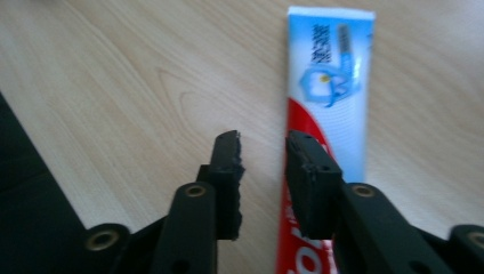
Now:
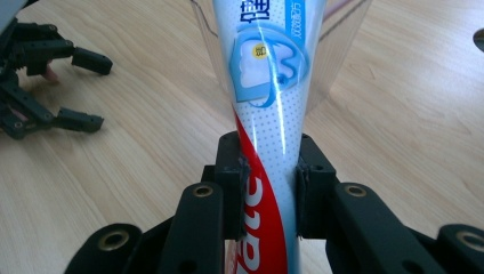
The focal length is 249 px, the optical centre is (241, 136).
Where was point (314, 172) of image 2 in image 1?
on the gripper
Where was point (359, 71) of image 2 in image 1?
out of view
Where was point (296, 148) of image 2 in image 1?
moved
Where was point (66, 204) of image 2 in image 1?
[70, 35]
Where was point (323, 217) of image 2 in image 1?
on the gripper
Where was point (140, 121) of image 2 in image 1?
out of view
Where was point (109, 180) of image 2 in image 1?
[116, 11]
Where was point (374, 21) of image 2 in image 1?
out of view
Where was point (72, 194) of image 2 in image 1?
[76, 26]
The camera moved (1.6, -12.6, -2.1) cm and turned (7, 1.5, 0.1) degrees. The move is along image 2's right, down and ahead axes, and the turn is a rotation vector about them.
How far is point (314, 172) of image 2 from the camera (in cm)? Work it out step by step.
Same point in image 1: it moves with the camera, so can't triangulate
Depth by eye ≈ 7.5 cm
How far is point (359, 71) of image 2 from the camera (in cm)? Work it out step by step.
Same point in image 1: out of view, so can't triangulate
Depth by eye ≈ 27.7 cm
